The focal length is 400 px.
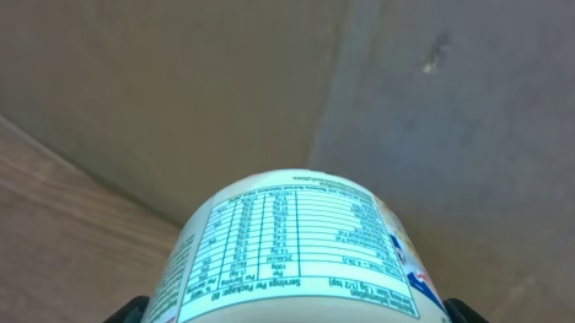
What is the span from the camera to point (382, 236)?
85 mm

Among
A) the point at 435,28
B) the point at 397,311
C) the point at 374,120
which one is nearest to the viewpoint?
the point at 397,311

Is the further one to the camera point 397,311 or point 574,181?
point 574,181

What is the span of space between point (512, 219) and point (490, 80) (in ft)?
0.257

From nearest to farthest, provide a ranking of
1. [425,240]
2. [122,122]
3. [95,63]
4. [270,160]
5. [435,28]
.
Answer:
[435,28] < [425,240] < [270,160] < [95,63] < [122,122]

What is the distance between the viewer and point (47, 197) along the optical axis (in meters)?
0.366

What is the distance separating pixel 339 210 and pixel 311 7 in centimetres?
13.6

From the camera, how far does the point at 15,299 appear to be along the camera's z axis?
0.965ft

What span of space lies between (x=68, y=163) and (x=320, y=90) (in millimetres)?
297

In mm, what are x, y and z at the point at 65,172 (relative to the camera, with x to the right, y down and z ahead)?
(-212, 11, 390)

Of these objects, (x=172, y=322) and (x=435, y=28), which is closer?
(x=172, y=322)

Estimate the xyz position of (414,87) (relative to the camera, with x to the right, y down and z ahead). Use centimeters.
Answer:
(6.1, -3.5, 18.8)

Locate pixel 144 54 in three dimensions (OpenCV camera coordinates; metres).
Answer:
(-0.097, -0.072, 0.277)

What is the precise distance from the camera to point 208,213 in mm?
99

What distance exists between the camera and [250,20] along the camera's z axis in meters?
0.216

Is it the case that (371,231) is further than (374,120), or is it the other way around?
(374,120)

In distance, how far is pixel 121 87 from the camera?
31.3 centimetres

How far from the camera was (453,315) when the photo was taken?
0.080m

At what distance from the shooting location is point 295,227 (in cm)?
8.0

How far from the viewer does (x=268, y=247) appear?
0.075 m

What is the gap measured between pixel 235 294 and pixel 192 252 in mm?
22

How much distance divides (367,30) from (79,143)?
0.331 metres

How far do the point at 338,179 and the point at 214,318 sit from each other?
0.051 metres
